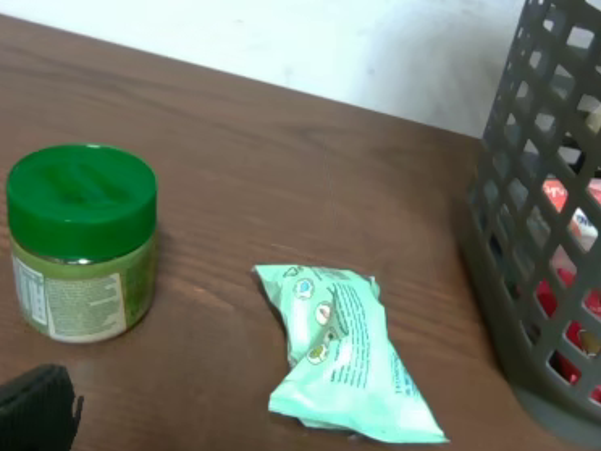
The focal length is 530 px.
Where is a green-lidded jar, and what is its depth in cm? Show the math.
Position in the image: (81, 185)
Edges: (81, 144), (81, 341)
Apparent span = 341 - 144 = 197 px
True span ≈ 9.9 cm
Distance = focal length × true span / apparent span = 530 × 9.9 / 197 = 26.6 cm
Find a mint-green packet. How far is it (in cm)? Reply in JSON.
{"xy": [346, 388], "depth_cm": 24.0}
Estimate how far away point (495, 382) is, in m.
0.318
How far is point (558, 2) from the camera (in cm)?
28.6
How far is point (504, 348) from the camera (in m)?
0.325
